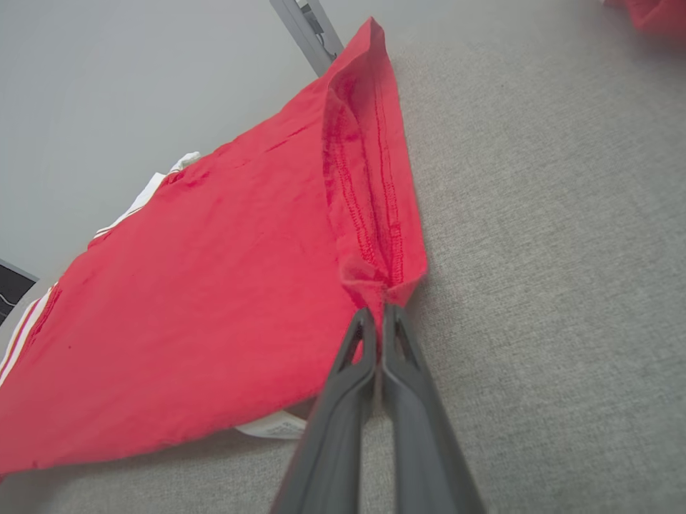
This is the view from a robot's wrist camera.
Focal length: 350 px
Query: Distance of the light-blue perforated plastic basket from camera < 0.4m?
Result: not found
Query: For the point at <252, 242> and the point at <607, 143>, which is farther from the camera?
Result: the point at <252, 242>
